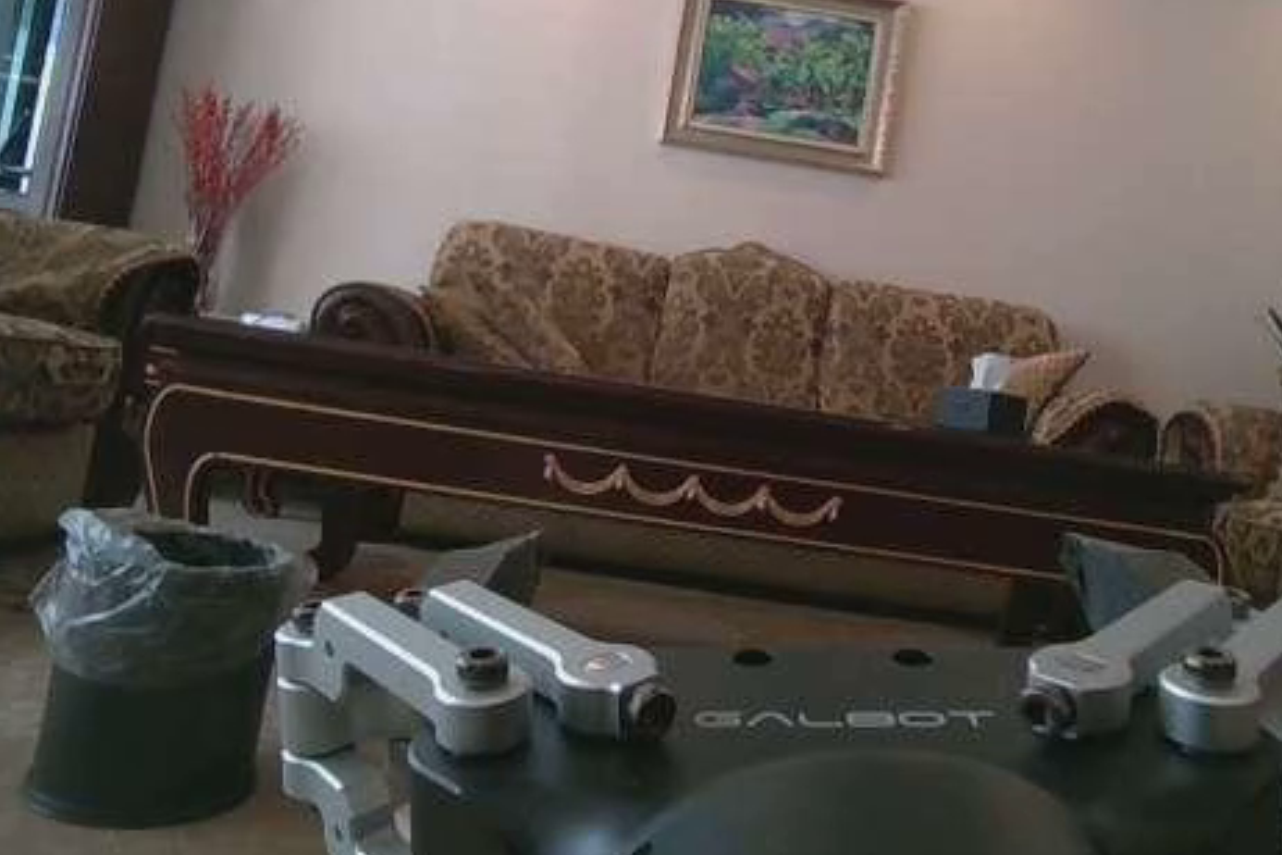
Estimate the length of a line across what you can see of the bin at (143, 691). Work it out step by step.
Actual size ≈ 32.5 cm
Endpoints: (111, 826), (184, 524)
Size in pixels = √((184 - 111)² + (826 - 524)²) = 311 px
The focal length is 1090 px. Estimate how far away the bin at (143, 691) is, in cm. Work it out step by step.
Depth = focal length · actual size / size in pixels = 1090 · 32.5 / 311 = 113.9 cm
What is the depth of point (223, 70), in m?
3.747
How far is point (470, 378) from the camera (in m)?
1.566
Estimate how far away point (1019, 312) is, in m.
3.506
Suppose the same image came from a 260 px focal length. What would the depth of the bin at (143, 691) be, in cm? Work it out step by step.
Depth = focal length · actual size / size in pixels = 260 · 32.5 / 311 = 27.2 cm
